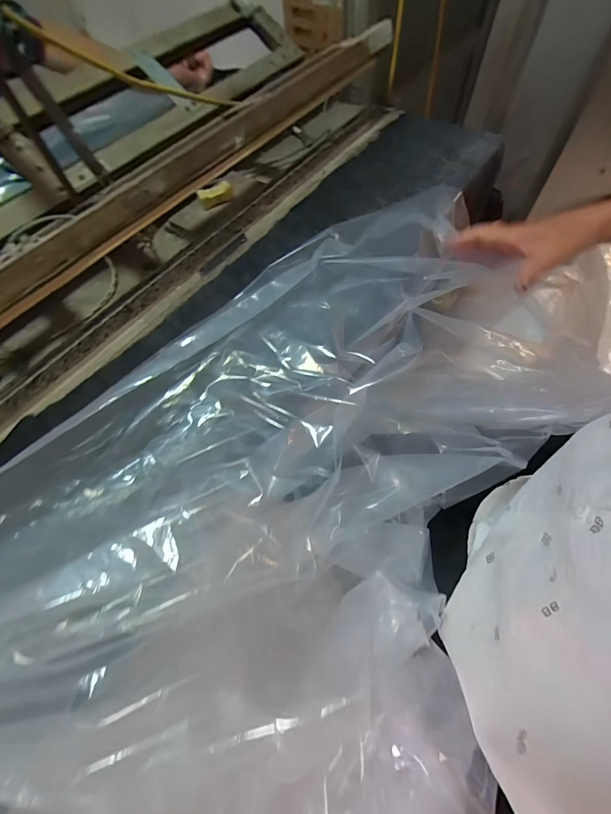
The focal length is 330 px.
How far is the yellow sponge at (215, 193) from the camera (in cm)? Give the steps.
Opposite edges: (199, 202), (232, 187)
Real size ≈ 5.4 cm
Size in pixels = √((232 − 199)² + (202 − 187)²) = 36 px
Distance from the camera = focal length × real size / size in pixels = 330 × 5.4 / 36 = 49.5 cm
